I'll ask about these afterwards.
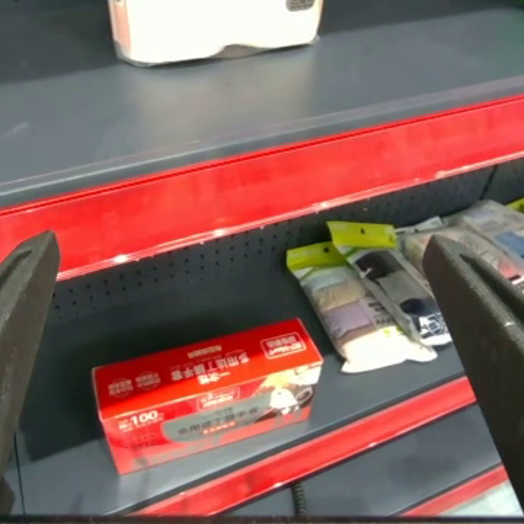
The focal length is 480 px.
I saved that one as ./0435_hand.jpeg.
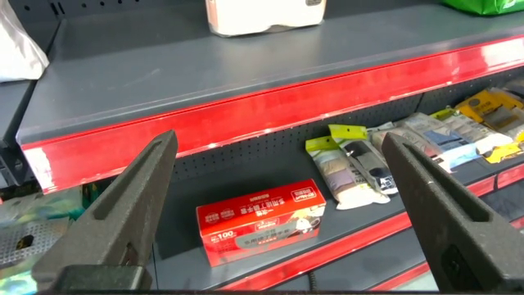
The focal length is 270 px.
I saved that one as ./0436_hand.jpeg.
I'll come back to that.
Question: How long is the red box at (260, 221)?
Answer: approx. 0.243 metres

